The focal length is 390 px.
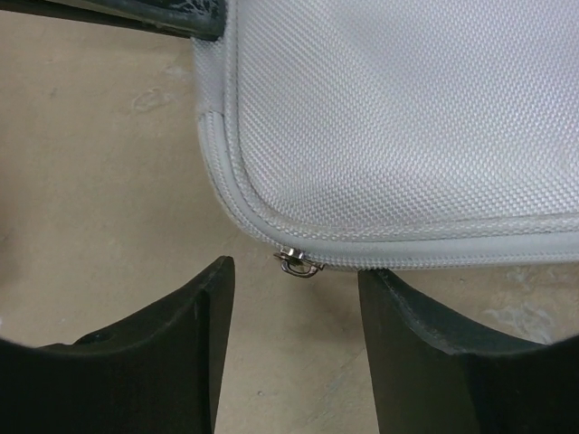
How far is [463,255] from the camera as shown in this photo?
0.109m

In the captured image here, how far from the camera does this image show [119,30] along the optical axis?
0.244 metres

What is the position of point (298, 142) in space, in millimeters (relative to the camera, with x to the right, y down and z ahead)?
(3, -23, 123)

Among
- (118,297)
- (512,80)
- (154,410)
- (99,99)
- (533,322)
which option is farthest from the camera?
(99,99)

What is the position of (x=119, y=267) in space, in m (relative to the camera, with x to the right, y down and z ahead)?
(-0.093, 0.028, 0.217)

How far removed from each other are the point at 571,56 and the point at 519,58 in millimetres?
14

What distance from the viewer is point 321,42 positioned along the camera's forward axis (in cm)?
12.8

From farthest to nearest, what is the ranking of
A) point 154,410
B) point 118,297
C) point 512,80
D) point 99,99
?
point 99,99, point 118,297, point 512,80, point 154,410

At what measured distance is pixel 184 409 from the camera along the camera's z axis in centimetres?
8.1

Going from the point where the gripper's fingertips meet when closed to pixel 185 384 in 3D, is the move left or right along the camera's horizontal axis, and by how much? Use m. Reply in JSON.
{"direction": "left", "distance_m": 0.024}

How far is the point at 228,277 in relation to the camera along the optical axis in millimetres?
130

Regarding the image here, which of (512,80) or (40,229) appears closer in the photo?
(512,80)

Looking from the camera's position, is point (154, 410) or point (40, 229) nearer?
point (154, 410)

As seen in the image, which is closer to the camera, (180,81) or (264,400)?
(264,400)

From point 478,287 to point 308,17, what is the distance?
14.8 cm

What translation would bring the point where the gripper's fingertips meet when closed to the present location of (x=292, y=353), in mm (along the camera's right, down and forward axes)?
(-1, 52, 49)

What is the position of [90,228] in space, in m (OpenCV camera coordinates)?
(-0.112, 0.006, 0.223)

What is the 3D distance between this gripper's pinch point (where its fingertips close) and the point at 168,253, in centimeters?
9.5

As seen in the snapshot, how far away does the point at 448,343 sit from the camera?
0.067 m

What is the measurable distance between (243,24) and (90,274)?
0.159 meters

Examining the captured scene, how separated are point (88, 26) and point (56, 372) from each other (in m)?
0.262

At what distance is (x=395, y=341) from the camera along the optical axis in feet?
0.289

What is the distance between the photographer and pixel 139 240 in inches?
8.60

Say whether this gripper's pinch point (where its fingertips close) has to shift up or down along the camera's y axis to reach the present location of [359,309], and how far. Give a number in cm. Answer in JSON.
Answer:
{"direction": "down", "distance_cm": 2.9}

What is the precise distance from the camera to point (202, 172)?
0.221 metres

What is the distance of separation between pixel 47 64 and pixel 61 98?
2.6cm

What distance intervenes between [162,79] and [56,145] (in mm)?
74
